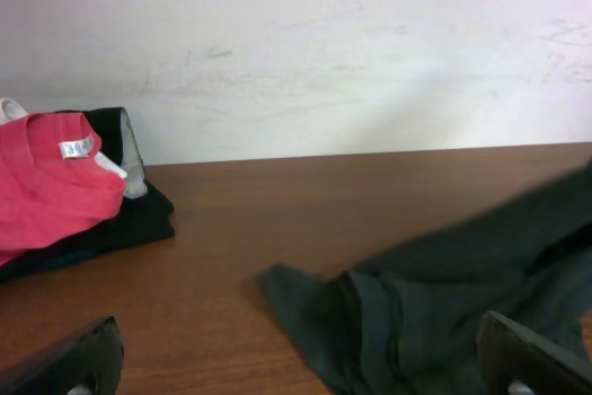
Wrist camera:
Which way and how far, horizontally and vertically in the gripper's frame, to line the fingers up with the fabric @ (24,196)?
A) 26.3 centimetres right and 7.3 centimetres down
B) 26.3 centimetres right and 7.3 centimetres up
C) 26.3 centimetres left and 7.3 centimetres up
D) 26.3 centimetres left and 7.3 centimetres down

D)

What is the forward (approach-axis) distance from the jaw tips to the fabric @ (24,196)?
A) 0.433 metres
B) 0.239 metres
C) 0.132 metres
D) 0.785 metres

B)

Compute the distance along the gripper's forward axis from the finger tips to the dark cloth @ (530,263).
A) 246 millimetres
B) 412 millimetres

A)

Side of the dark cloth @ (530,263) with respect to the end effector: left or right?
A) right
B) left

A)

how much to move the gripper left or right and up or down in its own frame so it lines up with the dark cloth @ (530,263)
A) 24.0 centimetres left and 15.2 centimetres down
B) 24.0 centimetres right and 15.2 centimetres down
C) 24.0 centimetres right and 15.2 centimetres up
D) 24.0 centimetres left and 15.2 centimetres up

B)

